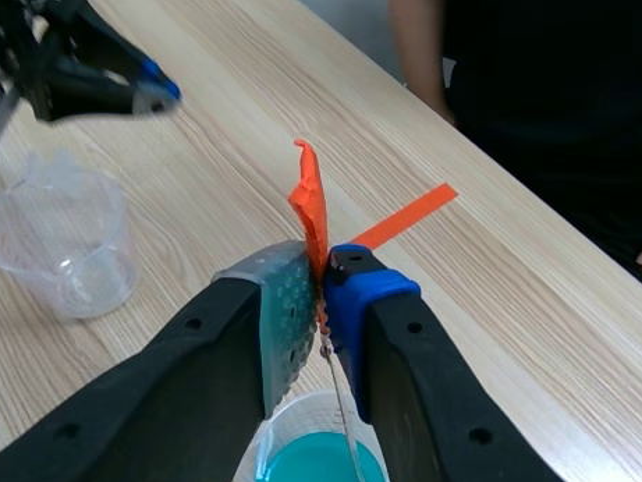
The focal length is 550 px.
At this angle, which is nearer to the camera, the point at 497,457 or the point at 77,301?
the point at 497,457

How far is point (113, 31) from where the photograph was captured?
35.7cm

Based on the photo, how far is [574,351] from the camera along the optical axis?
43.8cm

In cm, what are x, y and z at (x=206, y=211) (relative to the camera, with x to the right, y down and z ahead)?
(-10.4, -2.7, 51.4)

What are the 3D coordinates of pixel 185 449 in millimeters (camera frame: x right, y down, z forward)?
(-20, 30, 81)

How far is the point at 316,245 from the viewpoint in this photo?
0.408 feet

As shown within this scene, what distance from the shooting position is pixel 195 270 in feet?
1.563

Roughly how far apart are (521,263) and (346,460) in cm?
24.2

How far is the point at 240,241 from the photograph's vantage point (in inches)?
19.50

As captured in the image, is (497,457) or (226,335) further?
(226,335)

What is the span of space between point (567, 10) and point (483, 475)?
1.944ft

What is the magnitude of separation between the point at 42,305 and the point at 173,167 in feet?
0.560

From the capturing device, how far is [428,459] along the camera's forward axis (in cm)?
6.6

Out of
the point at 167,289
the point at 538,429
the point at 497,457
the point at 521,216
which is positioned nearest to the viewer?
the point at 497,457

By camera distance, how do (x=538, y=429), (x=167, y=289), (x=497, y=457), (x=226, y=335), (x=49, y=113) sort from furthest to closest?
(x=167, y=289)
(x=538, y=429)
(x=49, y=113)
(x=226, y=335)
(x=497, y=457)

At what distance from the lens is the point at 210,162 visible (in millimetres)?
548

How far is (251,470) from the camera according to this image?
1.262 ft

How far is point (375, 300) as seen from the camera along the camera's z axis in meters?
0.099

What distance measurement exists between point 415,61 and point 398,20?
0.063 m

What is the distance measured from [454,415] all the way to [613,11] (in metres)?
0.569

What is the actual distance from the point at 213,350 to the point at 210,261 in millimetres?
405

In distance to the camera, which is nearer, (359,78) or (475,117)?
(359,78)

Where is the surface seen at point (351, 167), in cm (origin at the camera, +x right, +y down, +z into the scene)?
(3.1, -7.3, 54.8)
